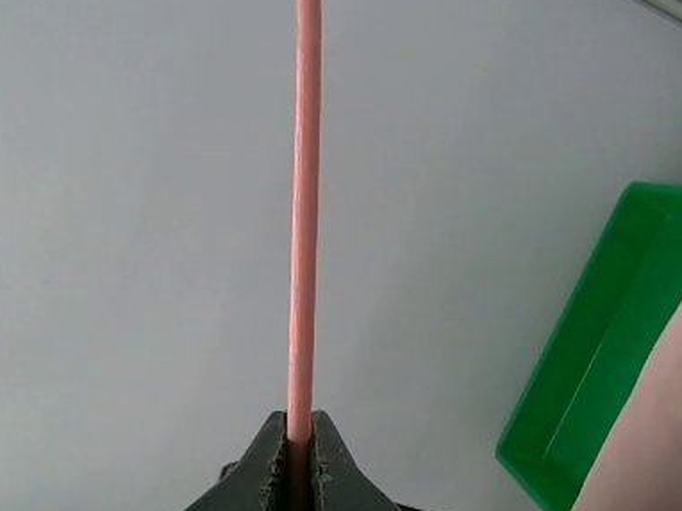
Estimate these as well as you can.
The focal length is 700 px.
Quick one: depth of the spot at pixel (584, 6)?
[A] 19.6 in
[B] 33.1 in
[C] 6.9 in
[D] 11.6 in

B

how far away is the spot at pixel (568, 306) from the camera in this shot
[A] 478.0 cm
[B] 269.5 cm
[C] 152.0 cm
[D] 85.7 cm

D

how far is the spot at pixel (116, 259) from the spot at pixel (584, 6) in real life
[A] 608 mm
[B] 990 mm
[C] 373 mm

A

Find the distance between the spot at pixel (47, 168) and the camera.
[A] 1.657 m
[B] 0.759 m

B

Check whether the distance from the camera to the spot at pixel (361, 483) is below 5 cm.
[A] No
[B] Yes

A

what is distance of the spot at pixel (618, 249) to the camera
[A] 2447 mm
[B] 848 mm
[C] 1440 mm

B

